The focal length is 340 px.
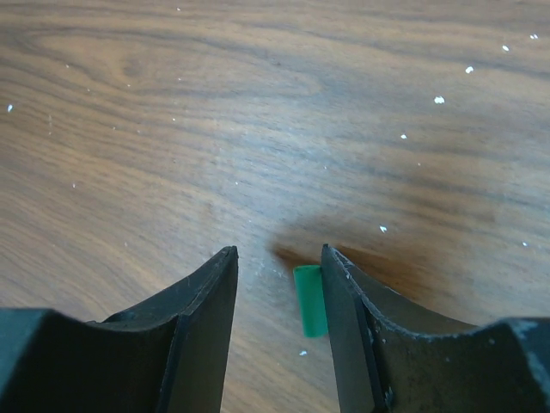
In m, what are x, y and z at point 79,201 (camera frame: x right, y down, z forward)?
(-0.131, -0.006, 0.217)

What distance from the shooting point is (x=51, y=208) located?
0.229 metres

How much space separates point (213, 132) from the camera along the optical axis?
0.172m

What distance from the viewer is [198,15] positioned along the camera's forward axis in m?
0.170

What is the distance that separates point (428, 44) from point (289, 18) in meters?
0.062

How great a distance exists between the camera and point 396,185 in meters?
0.138

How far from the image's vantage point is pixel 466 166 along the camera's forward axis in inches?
5.02

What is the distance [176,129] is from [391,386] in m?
0.161

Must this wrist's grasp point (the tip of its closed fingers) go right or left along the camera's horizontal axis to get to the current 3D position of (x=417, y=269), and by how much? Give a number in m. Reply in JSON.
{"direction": "right", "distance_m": 0.057}

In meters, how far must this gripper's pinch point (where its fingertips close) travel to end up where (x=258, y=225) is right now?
0.022

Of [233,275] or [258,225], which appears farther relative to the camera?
[258,225]

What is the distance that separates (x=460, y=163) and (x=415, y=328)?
0.291ft

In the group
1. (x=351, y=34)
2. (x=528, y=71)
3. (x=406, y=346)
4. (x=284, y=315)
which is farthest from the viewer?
(x=284, y=315)

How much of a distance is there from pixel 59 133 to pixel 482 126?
24.1 cm

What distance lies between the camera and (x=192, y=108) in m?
0.176

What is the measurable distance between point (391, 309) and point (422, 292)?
2.68 inches

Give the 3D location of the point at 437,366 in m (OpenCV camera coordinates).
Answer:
(0.021, 0.021, 0.046)

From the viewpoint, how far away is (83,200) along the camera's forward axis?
21.5cm

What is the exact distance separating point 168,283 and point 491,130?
17.2 centimetres

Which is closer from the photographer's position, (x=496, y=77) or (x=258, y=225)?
(x=496, y=77)

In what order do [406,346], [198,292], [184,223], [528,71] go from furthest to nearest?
[184,223]
[528,71]
[198,292]
[406,346]

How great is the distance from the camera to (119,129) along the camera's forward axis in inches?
7.79

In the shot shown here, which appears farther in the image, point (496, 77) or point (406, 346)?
point (496, 77)

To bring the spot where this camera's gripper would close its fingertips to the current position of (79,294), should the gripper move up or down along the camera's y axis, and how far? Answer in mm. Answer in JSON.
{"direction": "down", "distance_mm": 37}

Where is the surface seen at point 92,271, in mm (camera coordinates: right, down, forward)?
(-123, 39, 217)

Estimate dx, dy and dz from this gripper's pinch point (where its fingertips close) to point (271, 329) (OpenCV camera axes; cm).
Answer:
(-0.4, 4.0, 1.7)

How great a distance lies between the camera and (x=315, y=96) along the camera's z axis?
0.488ft
